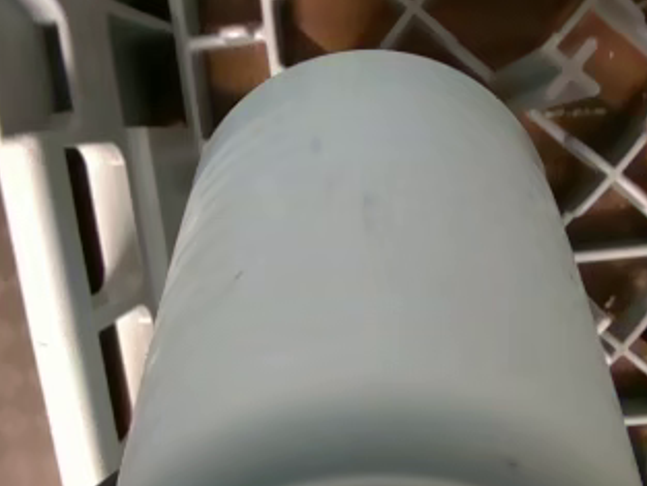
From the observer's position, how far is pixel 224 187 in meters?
0.104

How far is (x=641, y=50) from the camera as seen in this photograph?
196 millimetres

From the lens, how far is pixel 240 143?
0.111 metres

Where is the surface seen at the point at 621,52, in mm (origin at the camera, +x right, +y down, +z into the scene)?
(90, -58, 200)

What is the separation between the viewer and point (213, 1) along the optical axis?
0.213 m

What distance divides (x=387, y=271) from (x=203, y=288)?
2.5 cm

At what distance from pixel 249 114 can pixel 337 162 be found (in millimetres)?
30

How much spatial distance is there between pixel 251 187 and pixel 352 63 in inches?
1.41

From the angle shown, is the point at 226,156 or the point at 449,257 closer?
the point at 449,257

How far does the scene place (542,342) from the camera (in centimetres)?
7.3

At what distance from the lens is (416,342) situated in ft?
0.223

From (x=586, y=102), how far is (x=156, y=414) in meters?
0.175

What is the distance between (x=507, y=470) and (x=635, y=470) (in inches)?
0.79

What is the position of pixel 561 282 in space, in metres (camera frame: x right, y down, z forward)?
(0.031, 0.005, 0.085)

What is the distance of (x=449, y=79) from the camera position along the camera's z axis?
0.118 m

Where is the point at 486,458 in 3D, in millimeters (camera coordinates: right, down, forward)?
(15, 20, 62)

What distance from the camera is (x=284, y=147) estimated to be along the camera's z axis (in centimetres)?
10.2

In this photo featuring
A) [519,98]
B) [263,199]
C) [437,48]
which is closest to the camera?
[263,199]

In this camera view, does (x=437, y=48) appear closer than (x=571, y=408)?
No

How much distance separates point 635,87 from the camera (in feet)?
0.662

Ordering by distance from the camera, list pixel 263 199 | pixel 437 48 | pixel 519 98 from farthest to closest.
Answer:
pixel 437 48, pixel 519 98, pixel 263 199

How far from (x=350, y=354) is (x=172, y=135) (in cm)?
13.9

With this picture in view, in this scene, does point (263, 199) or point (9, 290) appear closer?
point (263, 199)
